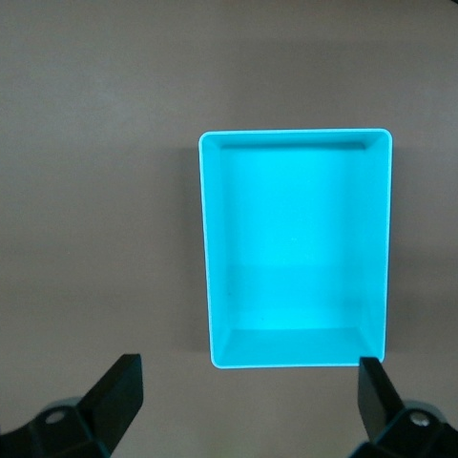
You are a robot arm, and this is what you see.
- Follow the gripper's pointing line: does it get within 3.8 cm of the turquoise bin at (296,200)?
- nope
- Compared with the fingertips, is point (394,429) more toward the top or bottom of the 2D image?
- bottom
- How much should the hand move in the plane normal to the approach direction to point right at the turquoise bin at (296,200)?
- right 4.2 cm / up 5.8 cm
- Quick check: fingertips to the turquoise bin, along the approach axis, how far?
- approx. 40.9 cm
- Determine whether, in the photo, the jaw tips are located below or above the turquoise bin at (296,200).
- below
